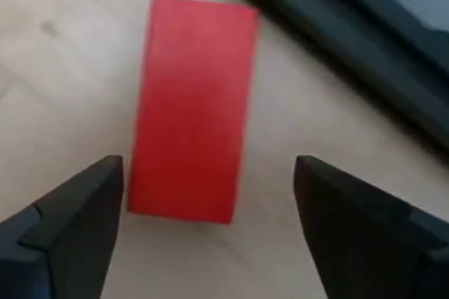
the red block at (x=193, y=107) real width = 2.8 cm
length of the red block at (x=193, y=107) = 5.7 cm
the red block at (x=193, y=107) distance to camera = 10.2 cm
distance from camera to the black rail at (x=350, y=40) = 10.1 cm
